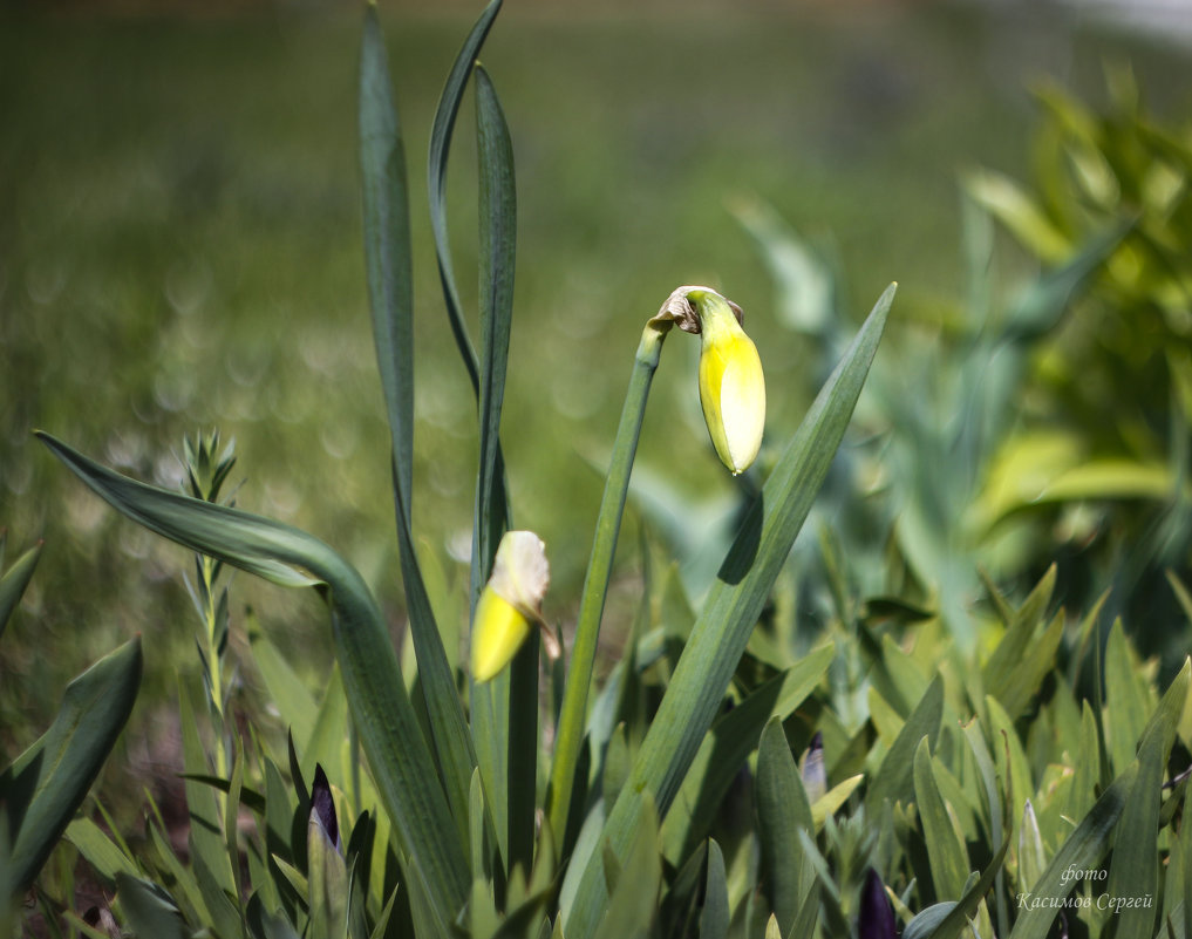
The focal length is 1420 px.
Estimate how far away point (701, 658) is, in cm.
38.9
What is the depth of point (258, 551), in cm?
35.4
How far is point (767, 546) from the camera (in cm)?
38.8
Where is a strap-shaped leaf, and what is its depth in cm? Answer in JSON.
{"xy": [511, 685], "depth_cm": 39.2}
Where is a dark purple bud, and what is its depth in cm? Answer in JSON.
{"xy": [325, 808], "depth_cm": 39.4}
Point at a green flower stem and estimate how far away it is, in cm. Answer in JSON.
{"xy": [600, 577], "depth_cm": 39.0}
